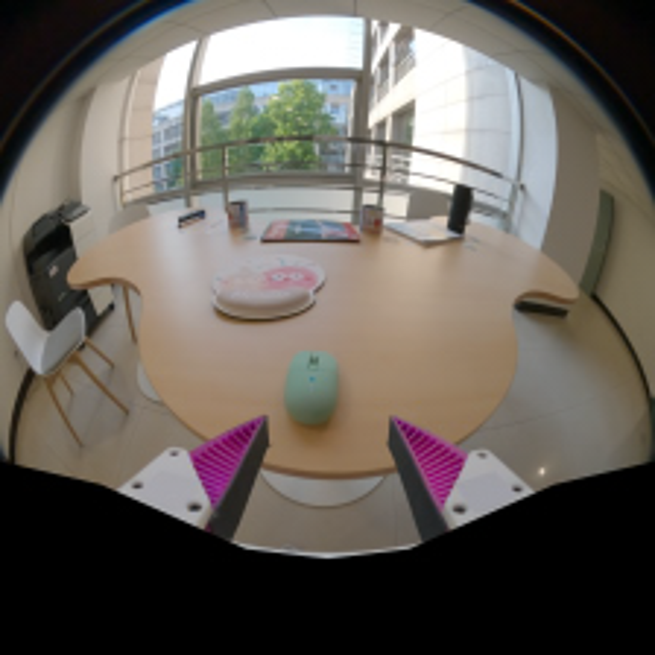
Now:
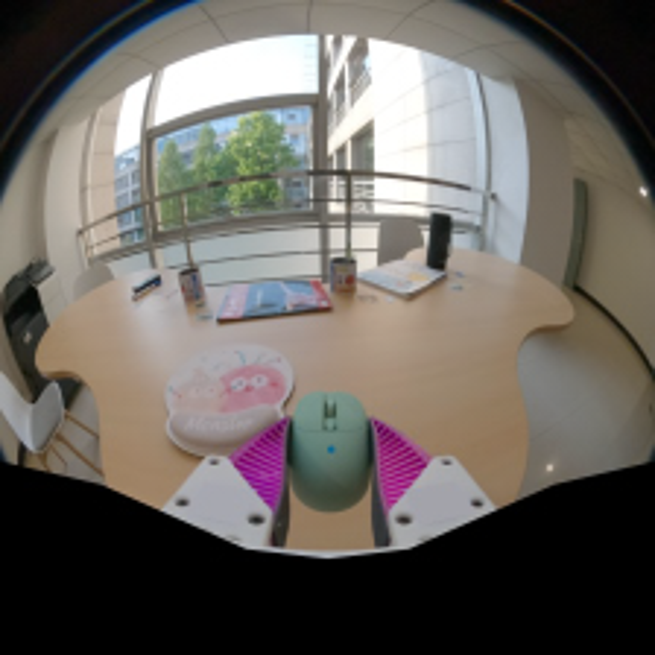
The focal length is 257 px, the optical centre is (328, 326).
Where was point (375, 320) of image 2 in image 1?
[395, 253]
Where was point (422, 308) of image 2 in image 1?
[437, 256]
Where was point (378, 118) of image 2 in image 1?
[420, 99]
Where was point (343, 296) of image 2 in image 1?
[370, 235]
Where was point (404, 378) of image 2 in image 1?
[414, 291]
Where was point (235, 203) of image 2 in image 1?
[271, 162]
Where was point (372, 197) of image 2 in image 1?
[408, 169]
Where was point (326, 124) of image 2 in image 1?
[367, 98]
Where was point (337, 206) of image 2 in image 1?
[373, 172]
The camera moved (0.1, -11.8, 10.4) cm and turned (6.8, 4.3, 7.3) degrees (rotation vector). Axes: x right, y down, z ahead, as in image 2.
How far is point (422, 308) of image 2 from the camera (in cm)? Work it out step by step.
In image 1: (437, 256)
Lens distortion: too large to triangulate
Depth ≈ 62.0 cm
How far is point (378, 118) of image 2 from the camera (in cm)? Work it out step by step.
In image 1: (420, 99)
Lens distortion: too large to triangulate
Depth ≈ 178.5 cm
